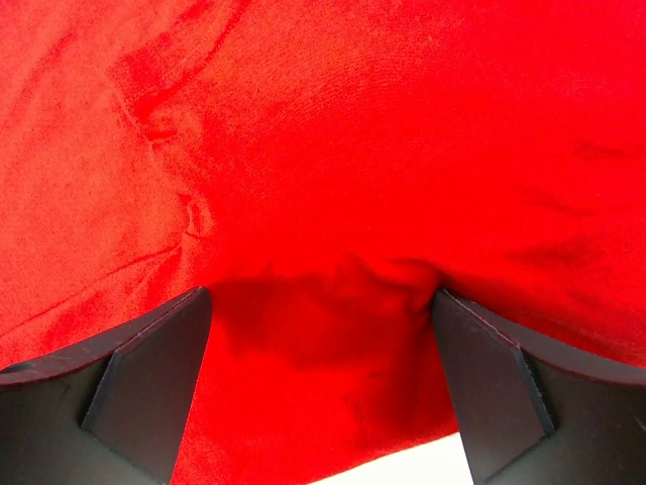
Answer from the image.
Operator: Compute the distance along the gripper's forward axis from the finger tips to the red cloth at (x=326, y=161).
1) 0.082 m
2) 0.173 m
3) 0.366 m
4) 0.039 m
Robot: 4) 0.039 m
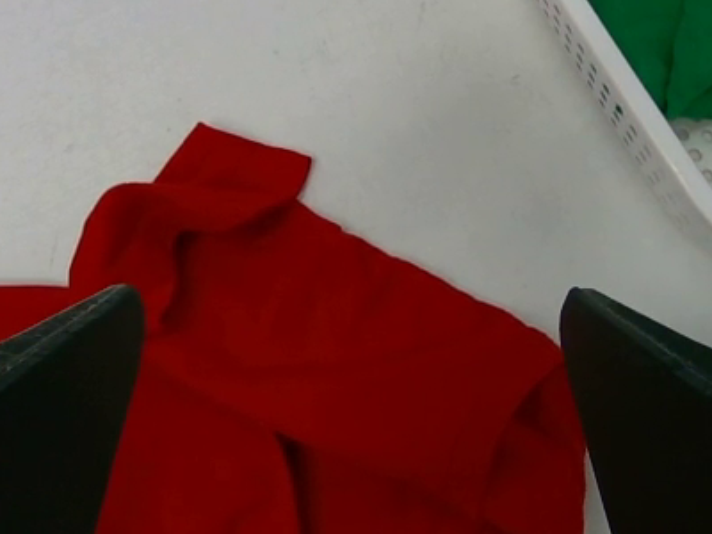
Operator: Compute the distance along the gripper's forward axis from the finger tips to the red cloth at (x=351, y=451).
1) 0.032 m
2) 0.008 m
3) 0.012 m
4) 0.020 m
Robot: 1) 0.032 m
